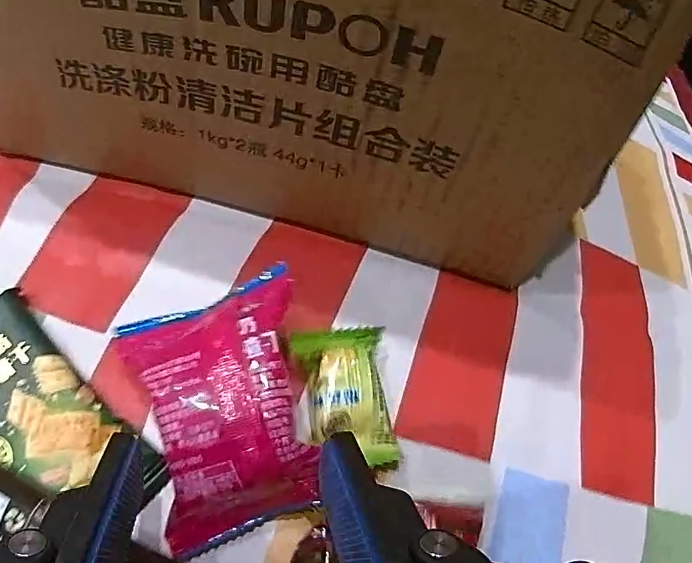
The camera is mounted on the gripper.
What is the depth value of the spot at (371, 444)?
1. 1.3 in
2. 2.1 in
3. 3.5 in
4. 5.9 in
4
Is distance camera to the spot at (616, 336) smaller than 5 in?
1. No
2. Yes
1
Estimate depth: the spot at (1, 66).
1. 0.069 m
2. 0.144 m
2
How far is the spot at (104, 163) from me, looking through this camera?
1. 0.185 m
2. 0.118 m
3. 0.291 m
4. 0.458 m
1
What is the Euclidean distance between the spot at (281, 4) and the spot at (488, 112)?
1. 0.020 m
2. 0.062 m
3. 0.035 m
2
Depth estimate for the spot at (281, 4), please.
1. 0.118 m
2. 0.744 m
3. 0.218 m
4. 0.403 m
1
